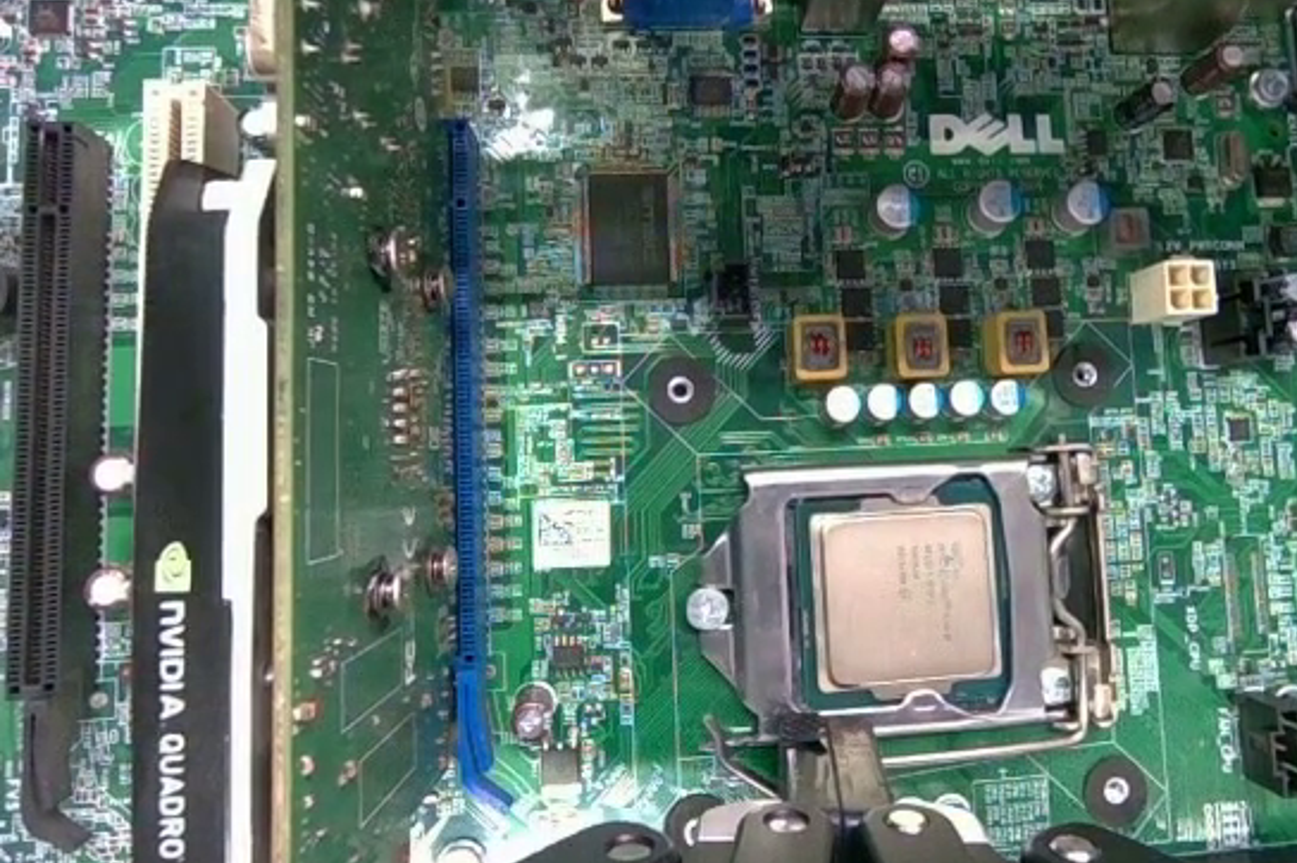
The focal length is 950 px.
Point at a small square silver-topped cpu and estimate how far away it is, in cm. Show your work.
Position in the image: (909, 611)
Endpoints: (901, 508), (910, 691)
Span in pixels = sqrt((910 - 901)^2 + (691 - 508)^2) = 183 px
Actual span ≈ 3.1 cm
Distance = focal length * actual span / span in pixels = 950 * 3.1 / 183 = 16.1 cm
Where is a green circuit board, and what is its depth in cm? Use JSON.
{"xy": [1221, 504], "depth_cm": 17.6}
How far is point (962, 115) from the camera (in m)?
0.18
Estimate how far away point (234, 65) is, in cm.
16.2
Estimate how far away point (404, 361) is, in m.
0.12
